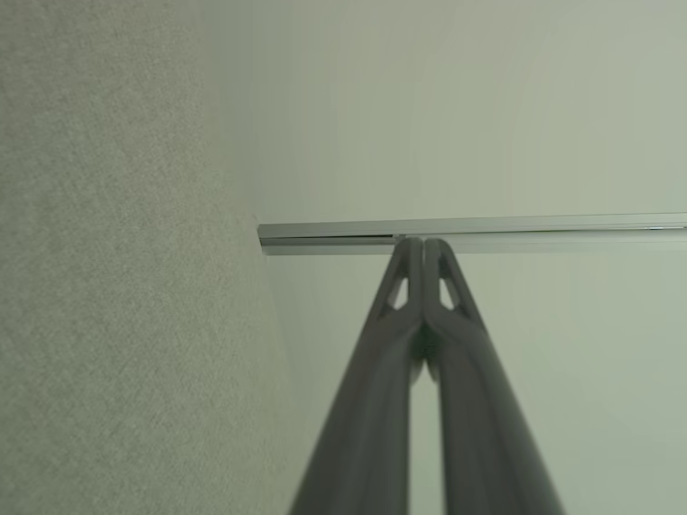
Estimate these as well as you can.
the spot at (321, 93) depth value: 65.2 cm.
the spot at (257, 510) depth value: 39.5 cm.
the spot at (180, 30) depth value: 29.6 cm.
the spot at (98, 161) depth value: 22.8 cm.
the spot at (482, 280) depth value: 76.1 cm.
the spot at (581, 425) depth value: 88.9 cm.
